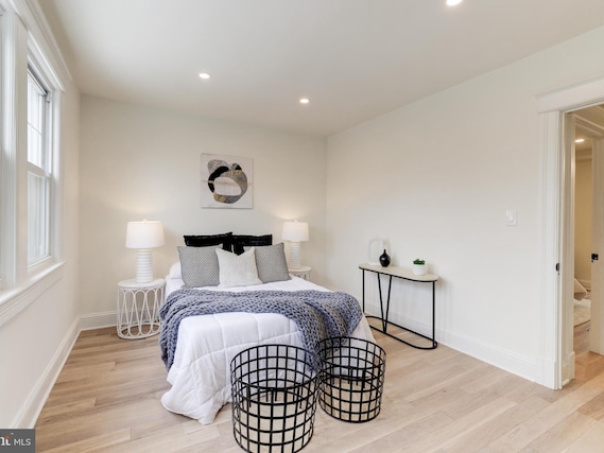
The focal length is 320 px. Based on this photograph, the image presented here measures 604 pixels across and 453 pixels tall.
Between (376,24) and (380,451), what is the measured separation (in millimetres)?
2527

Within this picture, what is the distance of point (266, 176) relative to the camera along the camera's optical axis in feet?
14.3

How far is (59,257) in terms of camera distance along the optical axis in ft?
8.40

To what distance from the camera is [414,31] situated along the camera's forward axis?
82.9 inches

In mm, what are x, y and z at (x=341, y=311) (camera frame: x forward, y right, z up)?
(2450, 306, -660)

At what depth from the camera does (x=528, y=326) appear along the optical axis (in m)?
2.46

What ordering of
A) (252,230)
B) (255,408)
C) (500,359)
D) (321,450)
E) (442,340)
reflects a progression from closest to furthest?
(321,450)
(255,408)
(500,359)
(442,340)
(252,230)

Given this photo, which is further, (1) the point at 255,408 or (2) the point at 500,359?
(2) the point at 500,359

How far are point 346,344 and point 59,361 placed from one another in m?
2.26

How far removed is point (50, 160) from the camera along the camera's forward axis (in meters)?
2.50

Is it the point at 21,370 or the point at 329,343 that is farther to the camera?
the point at 329,343

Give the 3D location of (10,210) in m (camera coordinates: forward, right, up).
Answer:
(1.58, -1.47, 0.08)

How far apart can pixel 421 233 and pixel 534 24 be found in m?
1.90

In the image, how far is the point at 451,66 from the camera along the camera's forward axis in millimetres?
2578

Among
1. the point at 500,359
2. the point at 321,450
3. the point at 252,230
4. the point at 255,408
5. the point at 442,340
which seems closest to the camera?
the point at 321,450

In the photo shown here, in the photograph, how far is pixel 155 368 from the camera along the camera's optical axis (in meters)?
2.56

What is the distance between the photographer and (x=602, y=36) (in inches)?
80.6

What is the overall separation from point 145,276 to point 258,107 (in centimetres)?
220

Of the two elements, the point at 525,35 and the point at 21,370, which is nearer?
the point at 21,370

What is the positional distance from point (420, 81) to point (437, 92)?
368mm

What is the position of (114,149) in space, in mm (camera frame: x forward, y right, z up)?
(3501, -2089, 862)

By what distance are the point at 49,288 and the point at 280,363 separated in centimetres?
171

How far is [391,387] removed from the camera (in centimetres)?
230
